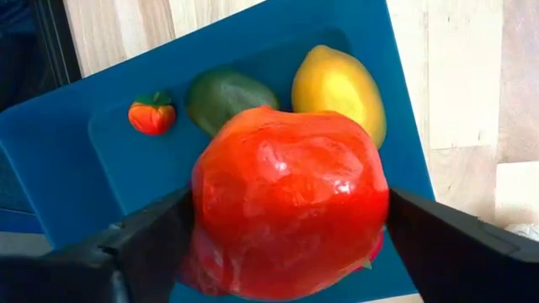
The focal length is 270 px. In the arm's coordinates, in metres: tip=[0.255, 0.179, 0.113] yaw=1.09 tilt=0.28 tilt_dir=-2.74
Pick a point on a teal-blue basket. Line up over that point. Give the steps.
Teal-blue basket: at (50, 134)
Spot straight below the gripper: (295, 198)
Offset right in the image ≈ -0.196 m
Offset up in the image ≈ 0.013 m
Image right, in the arm's axes = (cos(yaw), sin(yaw)) = (cos(1.09), sin(1.09)) = (0.462, 0.887)
Image up, in the arm's axes = (-sin(yaw), cos(yaw)) = (-0.887, 0.462)
Move = offset right × image right + offset up × image up = -0.196 × (0.462, 0.887) + 0.013 × (-0.887, 0.462) = (-0.102, -0.168) m
New position = tip + move = (0.255, 0.179) + (-0.102, -0.168) = (0.153, 0.011) m
Length of the move = √((-0.102)² + (-0.168)²) = 0.197 m
Already lined up (within 0.02 m)? 0.197 ≥ 0.02, so no
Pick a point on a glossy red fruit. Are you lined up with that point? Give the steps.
Glossy red fruit: at (290, 202)
Spot straight below the gripper: (295, 198)
Offset right in the image ≈ 0.001 m
Offset up in the image ≈ 0.007 m
Image right, in the arm's axes = (cos(yaw), sin(yaw)) = (cos(1.09), sin(1.09)) = (0.462, 0.887)
Image up, in the arm's axes = (-sin(yaw), cos(yaw)) = (-0.887, 0.462)
Move = offset right × image right + offset up × image up = 0.001 × (0.462, 0.887) + 0.007 × (-0.887, 0.462) = (-0.006, 0.004) m
New position = tip + move = (0.255, 0.179) + (-0.006, 0.004) = (0.249, 0.183) m
Length of the move = √((-0.006)² + 0.004²) = 0.007 m
Lined up (within 0.02 m)? 0.007 < 0.02, so yes
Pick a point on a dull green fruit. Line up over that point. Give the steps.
Dull green fruit: at (225, 96)
Spot straight below the gripper: (295, 198)
Offset right in the image ≈ -0.054 m
Offset up in the image ≈ 0.041 m
Image right, in the arm's axes = (cos(yaw), sin(yaw)) = (cos(1.09), sin(1.09)) = (0.462, 0.887)
Image up, in the arm's axes = (-sin(yaw), cos(yaw)) = (-0.887, 0.462)
Move = offset right × image right + offset up × image up = -0.054 × (0.462, 0.887) + 0.041 × (-0.887, 0.462) = (-0.061, -0.029) m
New position = tip + move = (0.255, 0.179) + (-0.061, -0.029) = (0.194, 0.150) m
Length of the move = √((-0.061)² + (-0.029)²) = 0.068 m
Already lined up (within 0.02 m)? 0.068 ≥ 0.02, so no
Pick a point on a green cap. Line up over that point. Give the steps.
Green cap: at (153, 98)
Spot straight below the gripper: (295, 198)
Offset right in the image ≈ -0.117 m
Offset up in the image ≈ 0.039 m
Image right, in the arm's axes = (cos(yaw), sin(yaw)) = (cos(1.09), sin(1.09)) = (0.462, 0.887)
Image up, in the arm's axes = (-sin(yaw), cos(yaw)) = (-0.887, 0.462)
Move = offset right × image right + offset up × image up = -0.117 × (0.462, 0.887) + 0.039 × (-0.887, 0.462) = (-0.089, -0.086) m
New position = tip + move = (0.255, 0.179) + (-0.089, -0.086) = (0.166, 0.093) m
Length of the move = √((-0.089)² + (-0.086)²) = 0.124 m
Already lined up (within 0.02 m)? 0.124 ≥ 0.02, so no
